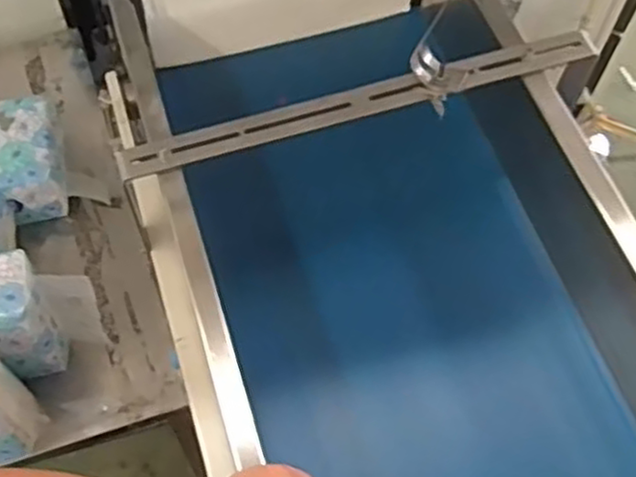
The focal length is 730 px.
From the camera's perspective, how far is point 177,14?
1039 millimetres

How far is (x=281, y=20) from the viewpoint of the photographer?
1.09 meters

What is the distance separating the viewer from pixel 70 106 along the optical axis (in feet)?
3.88

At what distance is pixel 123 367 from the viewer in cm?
91.0

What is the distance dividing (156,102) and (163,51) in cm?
23.7

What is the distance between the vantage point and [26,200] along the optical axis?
97.9cm

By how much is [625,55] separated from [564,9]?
3.315 feet

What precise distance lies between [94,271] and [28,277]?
0.17 metres

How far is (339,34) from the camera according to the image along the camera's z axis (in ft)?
3.66

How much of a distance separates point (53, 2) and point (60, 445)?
0.74 m

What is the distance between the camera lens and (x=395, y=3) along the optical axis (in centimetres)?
112.2

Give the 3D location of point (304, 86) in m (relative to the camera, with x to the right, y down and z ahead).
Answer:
(-0.027, -0.224, 1.133)

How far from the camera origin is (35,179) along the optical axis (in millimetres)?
970

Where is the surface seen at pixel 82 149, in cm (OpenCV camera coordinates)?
(-34.9, -12.8, 105.7)

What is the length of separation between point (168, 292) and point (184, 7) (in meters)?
0.41

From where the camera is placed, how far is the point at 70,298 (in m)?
0.83

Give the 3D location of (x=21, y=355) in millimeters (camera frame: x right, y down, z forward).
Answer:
(-362, 142, 841)
